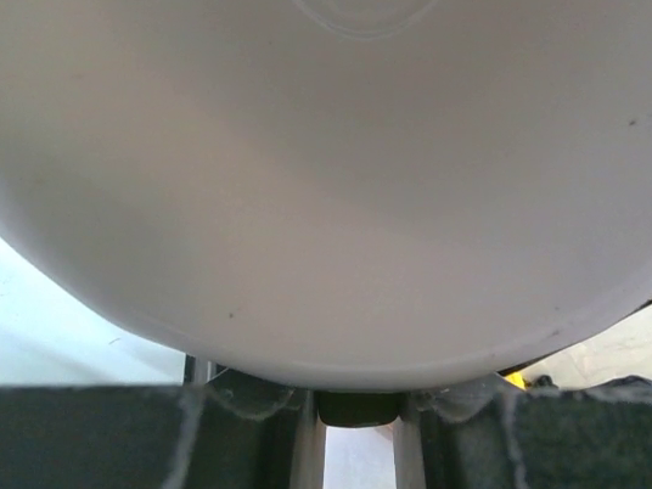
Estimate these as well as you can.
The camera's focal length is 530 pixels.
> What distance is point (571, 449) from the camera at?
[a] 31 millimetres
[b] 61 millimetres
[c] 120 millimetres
[a]
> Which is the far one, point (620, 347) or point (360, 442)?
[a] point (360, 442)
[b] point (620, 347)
[b]
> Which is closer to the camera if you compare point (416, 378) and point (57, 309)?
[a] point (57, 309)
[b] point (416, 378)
[b]
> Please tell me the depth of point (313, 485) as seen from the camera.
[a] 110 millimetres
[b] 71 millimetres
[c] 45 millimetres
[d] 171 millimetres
[b]
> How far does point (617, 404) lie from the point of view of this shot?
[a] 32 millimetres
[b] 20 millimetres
[a]
